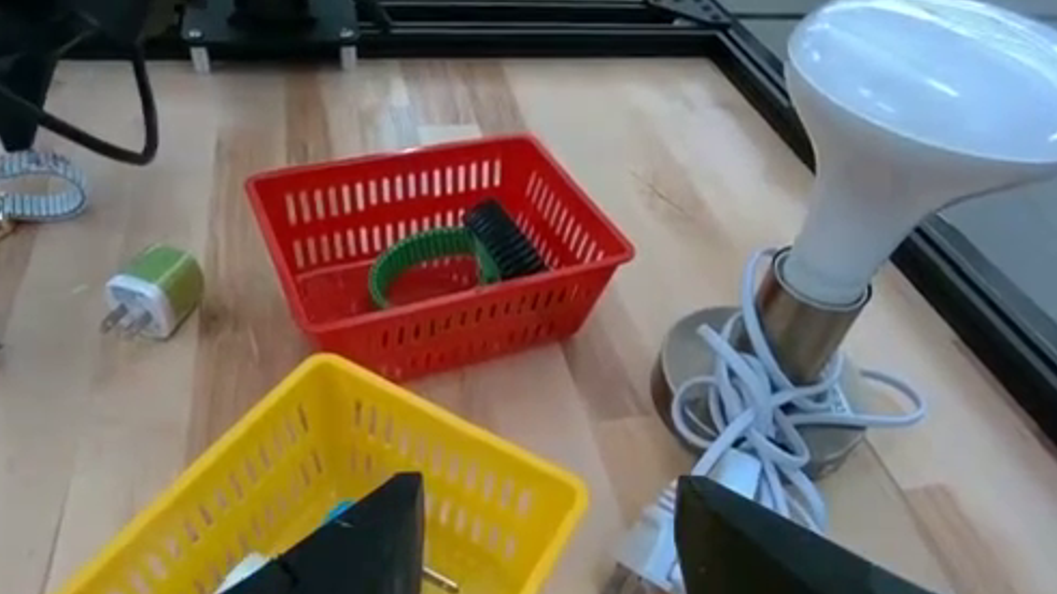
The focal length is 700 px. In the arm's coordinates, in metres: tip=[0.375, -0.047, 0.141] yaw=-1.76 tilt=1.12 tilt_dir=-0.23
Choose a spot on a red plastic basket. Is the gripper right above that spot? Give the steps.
Red plastic basket: at (339, 207)
Where the gripper would land: below the picture
Error right in the picture ≈ -0.076 m
Error up in the picture ≈ 0.248 m
Picture right, in the arm's axes = (cos(yaw), sin(yaw)) = (cos(-1.76), sin(-1.76)) = (-0.188, -0.982)
Picture up, in the arm's axes = (-sin(yaw), cos(yaw)) = (0.982, -0.188)
Move = error right × picture right + error up × picture up = -0.076 × (-0.188, -0.982) + 0.248 × (0.982, -0.188) = (0.258, 0.028) m
Target = tip + move = (0.375, -0.047) + (0.258, 0.028) = (0.633, -0.019) m
Distance to move = √(0.258² + 0.028²) = 0.260 m
Lined up (within 0.02 m)? 0.260 ≥ 0.02, so no
